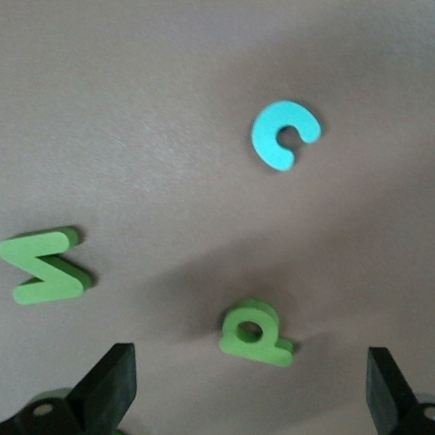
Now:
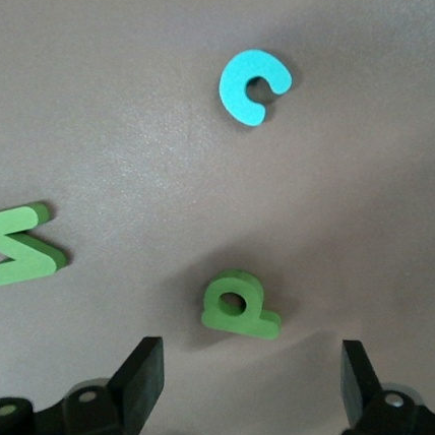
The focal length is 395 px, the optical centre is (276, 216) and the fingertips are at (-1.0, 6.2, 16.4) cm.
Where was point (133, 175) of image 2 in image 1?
[162, 206]
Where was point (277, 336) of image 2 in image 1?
[290, 363]
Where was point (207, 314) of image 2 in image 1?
[225, 340]
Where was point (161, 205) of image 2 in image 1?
[186, 236]
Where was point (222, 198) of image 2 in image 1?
[245, 232]
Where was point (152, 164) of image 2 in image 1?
[181, 197]
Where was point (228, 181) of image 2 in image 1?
[252, 217]
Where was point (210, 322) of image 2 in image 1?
[228, 348]
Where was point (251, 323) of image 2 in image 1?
[266, 350]
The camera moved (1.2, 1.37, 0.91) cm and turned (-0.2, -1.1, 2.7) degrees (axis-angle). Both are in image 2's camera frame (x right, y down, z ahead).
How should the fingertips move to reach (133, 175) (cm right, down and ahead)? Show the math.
Match in image 1: (162, 206)
Lens distortion: small
Corrected for the turn = (162, 206) rotated by (0.2, 1.1, -2.7) degrees = (170, 210)
Shift in x = 170 - 133 = 37 px
Pixels from centre = 170 - 276 = -106 px
Depth = (focal length * move right - pixels from centre * move ahead) / shift = (395 * 1.2 - (-106) * 0.91) / 37 = (474 - (-96.46)) / 37 = 570.46 / 37 = 15.4 cm
Right of the camera = (x - centre x) * depth / focal length = (133 - 276) * 15.4 / 395 = -5.6 cm
Down from the camera = (y - centre y) * depth / focal length = (175 - 216) * 15.4 / 395 = -1.6 cm
Offset = (right, down, depth) - fingertips = (-5.6, -1.6, 15.4) - (-1.0, 6.2, 16.4) = (-4.6, -7.8, -1.0) cm
Between the fingers? no
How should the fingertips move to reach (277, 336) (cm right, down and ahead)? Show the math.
Match in image 1: (290, 363)
Lens distortion: small
Corrected for the turn = (290, 363) rotated by (0.2, 1.1, -2.7) degrees = (304, 361)
Shift in x = 304 - 277 = 27 px
Pixels from centre = 304 - 276 = 28 px
Depth = (focal length * move right - pixels from centre * move ahead) / shift = (395 * 1.2 - 28 * 0.91) / 27 = (474 - 25.48) / 27 = 448.52 / 27 = 16.6 cm
Right of the camera = (x - centre x) * depth / focal length = (277 - 276) * 16.6 / 395 = 0.0 cm
Down from the camera = (y - centre y) * depth / focal length = (336 - 216) * 16.6 / 395 = 5.0 cm
Offset = (right, down, depth) - fingertips = (0.0, 5.0, 16.6) - (-1.0, 6.2, 16.4) = (1.0, -1.2, 0.2) cm
Between the fingers? maybe
